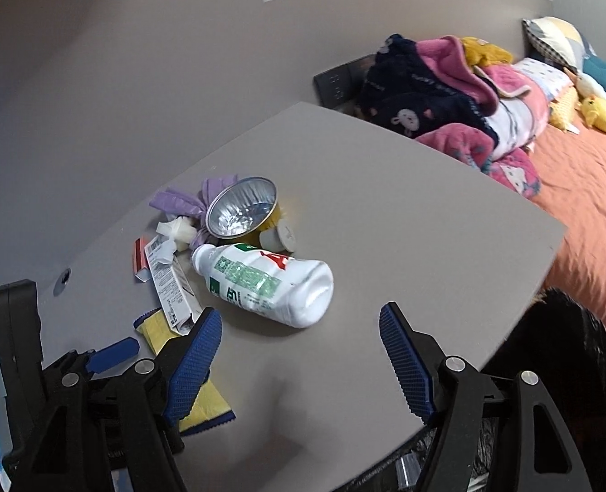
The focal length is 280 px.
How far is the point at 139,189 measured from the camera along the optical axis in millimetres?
424

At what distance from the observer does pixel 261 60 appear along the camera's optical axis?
0.40 metres

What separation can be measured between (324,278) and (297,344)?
5.6cm

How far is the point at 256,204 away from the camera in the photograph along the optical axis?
0.30 metres

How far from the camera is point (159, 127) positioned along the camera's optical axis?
38.4cm

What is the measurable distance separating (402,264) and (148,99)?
428mm

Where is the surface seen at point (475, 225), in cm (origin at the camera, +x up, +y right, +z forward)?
(1.8, 15.8, 21.9)

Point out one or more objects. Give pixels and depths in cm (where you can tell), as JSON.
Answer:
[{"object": "small lid", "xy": [287, 233], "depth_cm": 25.8}, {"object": "bottle", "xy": [269, 283], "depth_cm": 19.9}, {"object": "black trash bag", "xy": [573, 388]}]

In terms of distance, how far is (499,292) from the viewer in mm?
176

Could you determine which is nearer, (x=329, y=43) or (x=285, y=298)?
(x=285, y=298)

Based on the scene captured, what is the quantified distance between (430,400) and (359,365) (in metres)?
0.12

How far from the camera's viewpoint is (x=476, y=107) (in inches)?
13.53

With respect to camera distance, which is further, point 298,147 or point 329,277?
point 298,147

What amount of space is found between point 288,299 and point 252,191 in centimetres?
15.8

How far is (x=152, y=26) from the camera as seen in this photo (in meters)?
0.27

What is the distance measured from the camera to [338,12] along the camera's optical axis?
40.2 cm

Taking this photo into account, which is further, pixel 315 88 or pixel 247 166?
pixel 315 88

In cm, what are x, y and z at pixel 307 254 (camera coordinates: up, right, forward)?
(-0.8, 0.4, 25.7)
